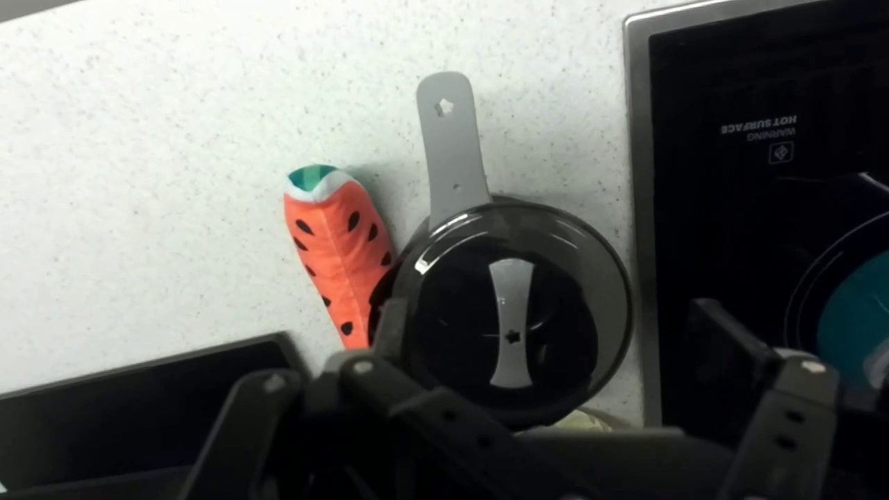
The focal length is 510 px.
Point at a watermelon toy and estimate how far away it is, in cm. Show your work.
Pixel: (341, 257)
Opposite edges: (306, 271), (387, 230)
Size in the image = √((387 − 306)² + (271 − 230)²) = 91 px
Actual size ≈ 4.9 cm
Depth = focal length × actual size / size in the image = 510 × 4.9 / 91 = 27.5 cm
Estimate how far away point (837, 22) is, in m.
0.227
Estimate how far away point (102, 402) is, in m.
0.403
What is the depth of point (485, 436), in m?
0.086
